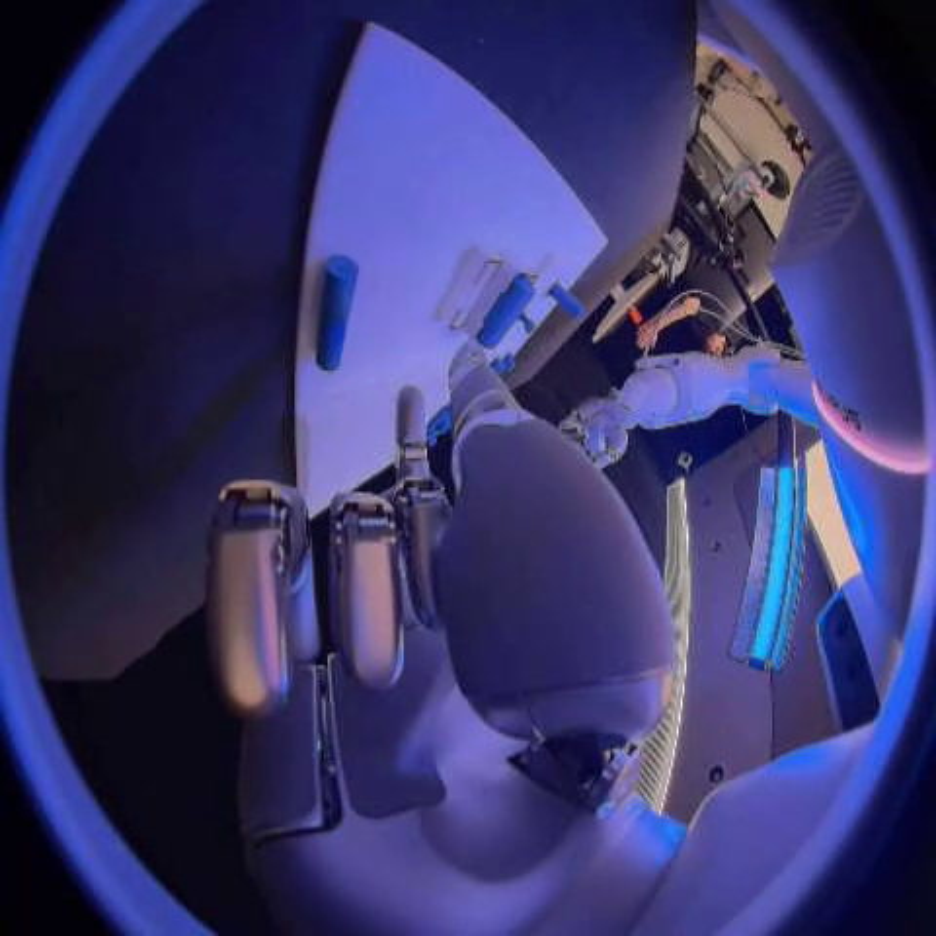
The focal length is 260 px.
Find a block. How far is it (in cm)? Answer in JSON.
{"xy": [336, 307], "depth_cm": 10.6}
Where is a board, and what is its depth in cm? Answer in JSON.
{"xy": [420, 176], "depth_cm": 8.8}
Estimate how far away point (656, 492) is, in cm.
236.0
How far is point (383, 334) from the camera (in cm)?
16.3
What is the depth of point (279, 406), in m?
0.149
